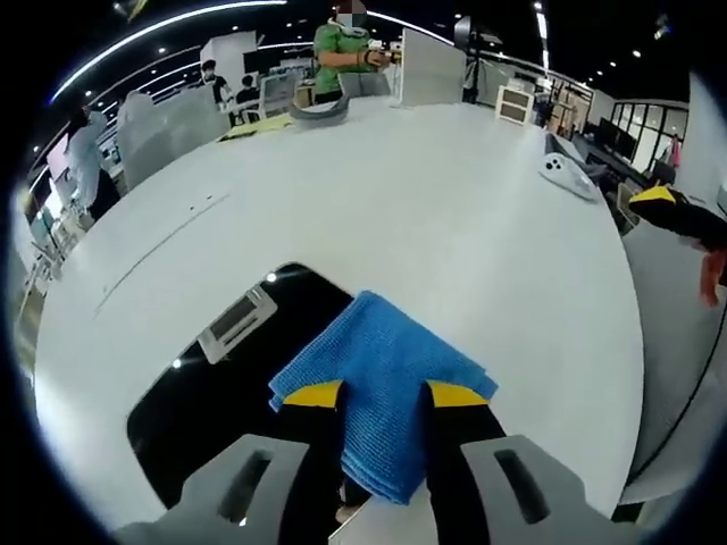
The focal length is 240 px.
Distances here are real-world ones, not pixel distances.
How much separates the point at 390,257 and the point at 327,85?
4.783 feet

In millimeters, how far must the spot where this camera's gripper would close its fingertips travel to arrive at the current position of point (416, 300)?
71

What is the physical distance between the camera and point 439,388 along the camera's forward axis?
95 millimetres

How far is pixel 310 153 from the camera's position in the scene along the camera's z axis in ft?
1.28

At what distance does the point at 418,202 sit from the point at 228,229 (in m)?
0.23

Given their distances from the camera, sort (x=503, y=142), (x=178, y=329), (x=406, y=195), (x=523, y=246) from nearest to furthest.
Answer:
(x=178, y=329) → (x=523, y=246) → (x=406, y=195) → (x=503, y=142)

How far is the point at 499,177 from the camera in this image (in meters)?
0.34

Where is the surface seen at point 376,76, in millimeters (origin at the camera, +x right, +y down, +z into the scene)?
(-1, -1269, 1123)

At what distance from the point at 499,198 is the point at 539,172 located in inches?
9.22

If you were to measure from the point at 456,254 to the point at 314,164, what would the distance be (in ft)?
0.92

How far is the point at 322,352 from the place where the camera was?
122mm

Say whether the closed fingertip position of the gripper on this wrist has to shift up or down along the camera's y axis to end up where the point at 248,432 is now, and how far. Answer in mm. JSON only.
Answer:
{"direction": "down", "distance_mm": 41}

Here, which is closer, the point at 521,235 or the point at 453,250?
the point at 453,250

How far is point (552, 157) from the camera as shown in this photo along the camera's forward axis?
34.4 centimetres

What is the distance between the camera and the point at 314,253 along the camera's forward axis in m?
0.21

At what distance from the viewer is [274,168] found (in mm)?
353

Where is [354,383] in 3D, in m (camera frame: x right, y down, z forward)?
(-0.011, 0.055, 0.116)

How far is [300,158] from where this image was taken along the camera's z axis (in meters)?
0.38

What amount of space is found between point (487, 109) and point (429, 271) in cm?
153.9

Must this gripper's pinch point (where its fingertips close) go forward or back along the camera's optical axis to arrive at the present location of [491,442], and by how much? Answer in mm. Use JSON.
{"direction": "back", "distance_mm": 69}

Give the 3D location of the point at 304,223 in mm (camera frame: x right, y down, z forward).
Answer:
(-76, -58, 243)

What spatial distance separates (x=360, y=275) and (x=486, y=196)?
8.54 inches

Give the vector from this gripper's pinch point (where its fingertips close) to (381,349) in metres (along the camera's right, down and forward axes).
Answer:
(0.005, -0.011, 0.004)

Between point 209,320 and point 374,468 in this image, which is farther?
point 209,320

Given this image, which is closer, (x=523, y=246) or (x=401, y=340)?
(x=401, y=340)

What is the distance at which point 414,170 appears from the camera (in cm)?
33.3

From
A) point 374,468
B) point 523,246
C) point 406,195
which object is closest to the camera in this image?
point 374,468
